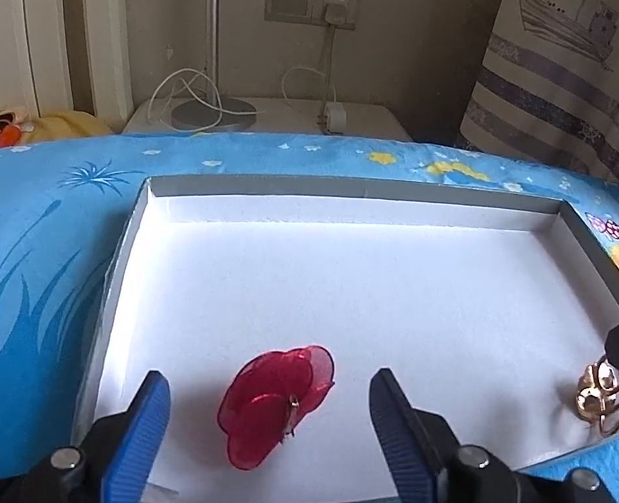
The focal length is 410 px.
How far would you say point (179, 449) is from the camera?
13.3 cm

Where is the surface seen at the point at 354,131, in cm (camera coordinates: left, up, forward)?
(-8.1, 21.2, 69.8)

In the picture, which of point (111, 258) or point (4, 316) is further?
point (111, 258)

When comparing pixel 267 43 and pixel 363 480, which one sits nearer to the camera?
pixel 363 480

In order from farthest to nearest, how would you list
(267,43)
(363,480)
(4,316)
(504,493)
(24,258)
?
1. (267,43)
2. (24,258)
3. (4,316)
4. (363,480)
5. (504,493)

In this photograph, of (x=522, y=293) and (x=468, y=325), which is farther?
(x=522, y=293)

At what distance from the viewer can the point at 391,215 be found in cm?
24.9

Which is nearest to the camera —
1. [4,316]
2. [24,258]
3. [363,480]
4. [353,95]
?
[363,480]

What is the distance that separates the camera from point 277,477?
0.430ft

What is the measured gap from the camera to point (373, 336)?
0.612 feet

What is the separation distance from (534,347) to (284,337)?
13.6 cm

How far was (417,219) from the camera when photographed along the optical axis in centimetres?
25.3

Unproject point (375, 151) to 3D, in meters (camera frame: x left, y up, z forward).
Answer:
(-0.053, 0.080, 0.316)

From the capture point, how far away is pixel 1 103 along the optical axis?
62.9cm

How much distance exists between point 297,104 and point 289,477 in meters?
0.729

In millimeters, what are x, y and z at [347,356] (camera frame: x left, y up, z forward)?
(-17, -46, 176)

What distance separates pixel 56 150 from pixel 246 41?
0.552 metres

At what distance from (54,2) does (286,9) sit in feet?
1.448

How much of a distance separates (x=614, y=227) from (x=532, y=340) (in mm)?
230

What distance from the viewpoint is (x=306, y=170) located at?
0.923 ft

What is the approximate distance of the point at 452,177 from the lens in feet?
1.023

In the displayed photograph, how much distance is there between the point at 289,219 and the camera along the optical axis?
0.238 meters

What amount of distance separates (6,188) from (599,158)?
0.709 m
